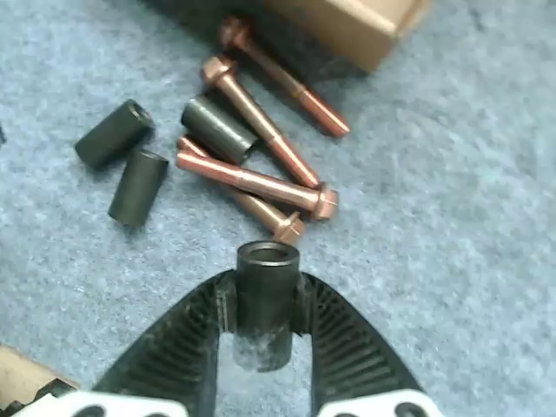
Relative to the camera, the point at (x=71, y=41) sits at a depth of 18.9 cm.
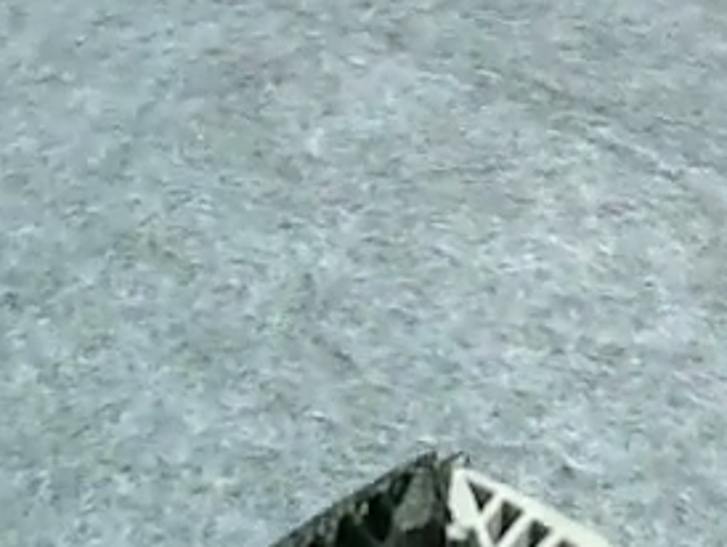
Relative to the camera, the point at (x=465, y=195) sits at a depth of 22.2 cm.
